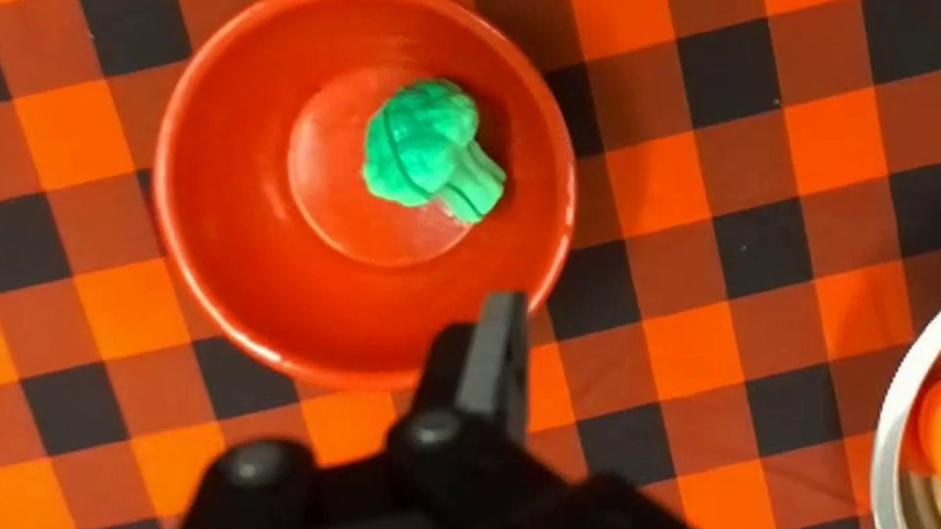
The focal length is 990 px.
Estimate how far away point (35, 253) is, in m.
0.457
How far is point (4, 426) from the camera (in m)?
0.470
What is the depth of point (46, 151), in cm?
44.8
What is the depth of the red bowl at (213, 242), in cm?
40.6
